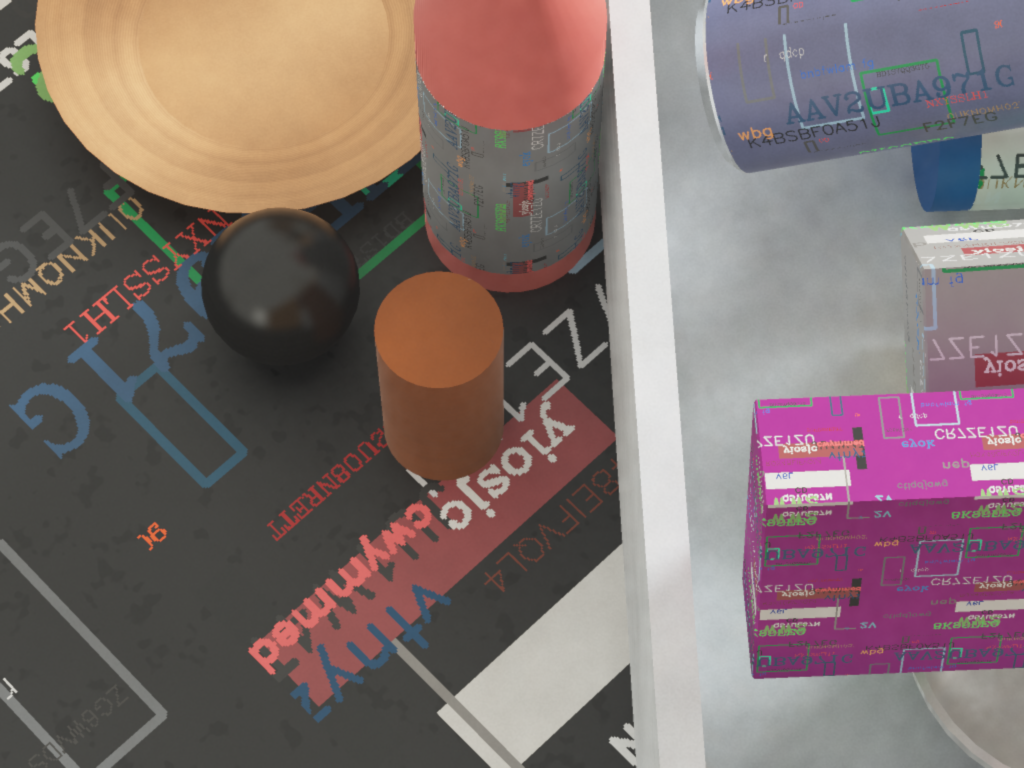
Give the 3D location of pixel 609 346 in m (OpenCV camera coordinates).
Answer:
(0.036, -0.014, 1.051)

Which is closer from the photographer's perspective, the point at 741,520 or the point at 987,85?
the point at 987,85

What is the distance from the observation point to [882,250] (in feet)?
3.491

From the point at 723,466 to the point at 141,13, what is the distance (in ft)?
0.944

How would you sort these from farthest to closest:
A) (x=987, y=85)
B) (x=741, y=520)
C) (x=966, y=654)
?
(x=741, y=520), (x=987, y=85), (x=966, y=654)

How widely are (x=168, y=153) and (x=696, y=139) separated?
0.198 metres

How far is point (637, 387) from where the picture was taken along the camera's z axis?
2.995 feet

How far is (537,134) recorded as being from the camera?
95.4 cm

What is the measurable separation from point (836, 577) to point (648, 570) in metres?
0.062

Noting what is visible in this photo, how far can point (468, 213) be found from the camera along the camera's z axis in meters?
1.011

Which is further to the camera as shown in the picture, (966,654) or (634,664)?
(634,664)

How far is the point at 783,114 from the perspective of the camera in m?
0.975

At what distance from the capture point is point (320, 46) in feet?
3.604

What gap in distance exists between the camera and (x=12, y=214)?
107.3 cm

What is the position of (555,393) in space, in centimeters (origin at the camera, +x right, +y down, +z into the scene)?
(1.6, 0.3, 104.3)

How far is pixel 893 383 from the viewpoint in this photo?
104.2 centimetres

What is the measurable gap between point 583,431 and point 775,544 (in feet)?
0.666
